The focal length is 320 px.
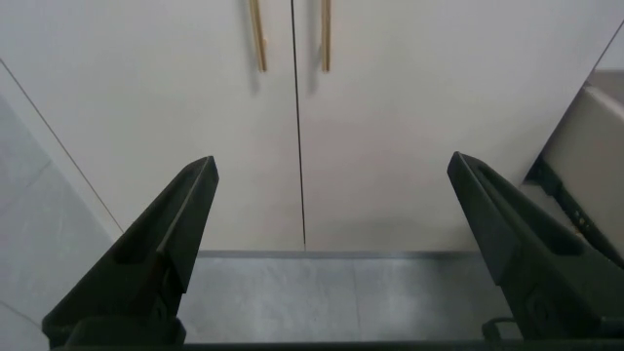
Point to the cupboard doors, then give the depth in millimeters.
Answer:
(409, 127), 450 millimeters

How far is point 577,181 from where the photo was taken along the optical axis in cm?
48.4

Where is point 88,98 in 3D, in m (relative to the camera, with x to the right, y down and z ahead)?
(-0.303, -0.110, 0.424)

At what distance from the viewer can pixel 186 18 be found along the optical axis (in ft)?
1.155

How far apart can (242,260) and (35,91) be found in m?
0.507

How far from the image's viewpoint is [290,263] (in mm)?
755

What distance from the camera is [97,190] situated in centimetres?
54.8

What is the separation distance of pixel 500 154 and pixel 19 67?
679mm

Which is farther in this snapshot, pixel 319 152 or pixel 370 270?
pixel 370 270

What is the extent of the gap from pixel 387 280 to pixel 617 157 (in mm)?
468

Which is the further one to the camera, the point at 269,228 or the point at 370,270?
the point at 370,270

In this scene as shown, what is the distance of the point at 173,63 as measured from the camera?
38.8 centimetres

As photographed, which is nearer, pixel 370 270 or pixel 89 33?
pixel 89 33

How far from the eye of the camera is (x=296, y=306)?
702 mm

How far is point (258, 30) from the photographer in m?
0.357

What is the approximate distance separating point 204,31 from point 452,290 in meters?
0.707

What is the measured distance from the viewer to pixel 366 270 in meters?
0.742

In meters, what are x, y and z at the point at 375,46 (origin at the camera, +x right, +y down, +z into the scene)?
(0.076, -0.158, 0.372)
